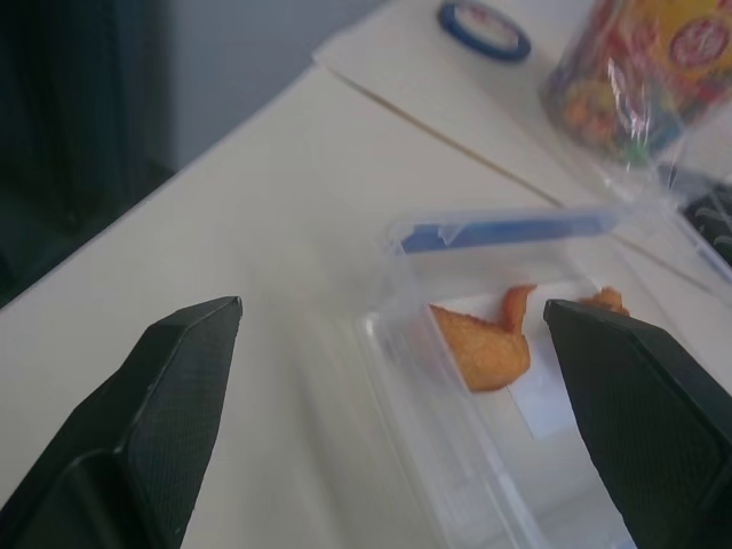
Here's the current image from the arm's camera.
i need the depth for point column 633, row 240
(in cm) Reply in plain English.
Point column 633, row 240 is at a depth of 29.4 cm.
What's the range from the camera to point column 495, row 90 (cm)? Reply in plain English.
The z-distance from the camera to point column 495, row 90 is 36.5 cm.
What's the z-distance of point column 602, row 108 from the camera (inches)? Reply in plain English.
Looking through the camera, point column 602, row 108 is about 15.0 in away.
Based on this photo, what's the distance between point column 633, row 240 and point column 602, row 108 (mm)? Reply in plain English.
The distance from point column 633, row 240 to point column 602, row 108 is 151 mm.
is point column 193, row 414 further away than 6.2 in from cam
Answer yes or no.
No
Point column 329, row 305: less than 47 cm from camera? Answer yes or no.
Yes
